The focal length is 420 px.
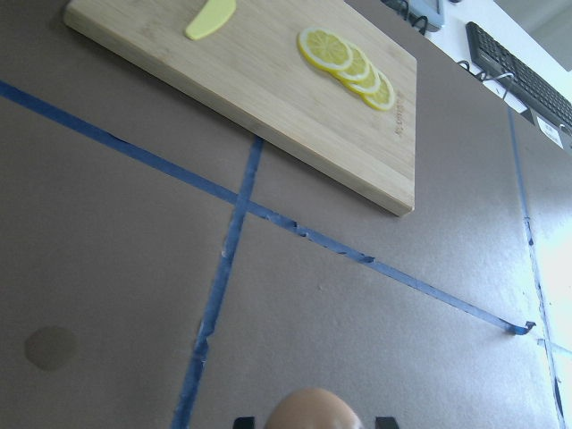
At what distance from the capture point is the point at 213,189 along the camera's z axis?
30.4 centimetres

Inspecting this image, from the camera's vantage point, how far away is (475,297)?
431 millimetres

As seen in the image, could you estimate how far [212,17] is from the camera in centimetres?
34.5

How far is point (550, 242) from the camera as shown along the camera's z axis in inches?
22.91

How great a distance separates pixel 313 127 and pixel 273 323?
0.176 m

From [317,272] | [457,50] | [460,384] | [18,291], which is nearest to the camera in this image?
[18,291]

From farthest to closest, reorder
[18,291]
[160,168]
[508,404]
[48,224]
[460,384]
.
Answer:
[508,404] → [460,384] → [160,168] → [48,224] → [18,291]

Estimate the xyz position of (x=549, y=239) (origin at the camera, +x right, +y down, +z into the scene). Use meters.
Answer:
(0.370, 0.031, 0.583)

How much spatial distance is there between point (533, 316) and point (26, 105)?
0.533m

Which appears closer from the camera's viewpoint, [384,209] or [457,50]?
[384,209]

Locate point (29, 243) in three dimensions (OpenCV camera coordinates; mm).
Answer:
(-139, 14, 224)

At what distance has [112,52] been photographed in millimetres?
301

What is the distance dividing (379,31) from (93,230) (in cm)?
41.7

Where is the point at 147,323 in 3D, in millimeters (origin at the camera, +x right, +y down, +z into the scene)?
(-81, 62, 242)

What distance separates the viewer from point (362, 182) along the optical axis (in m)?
0.377

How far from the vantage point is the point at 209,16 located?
1.130 ft

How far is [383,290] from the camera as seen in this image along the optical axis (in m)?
0.361

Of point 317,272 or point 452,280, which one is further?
point 452,280

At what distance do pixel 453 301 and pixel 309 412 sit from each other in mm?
290

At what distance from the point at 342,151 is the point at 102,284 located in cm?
23.0

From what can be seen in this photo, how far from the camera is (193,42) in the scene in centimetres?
32.7

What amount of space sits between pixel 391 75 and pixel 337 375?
1.119 ft

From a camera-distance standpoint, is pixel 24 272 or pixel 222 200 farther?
pixel 222 200
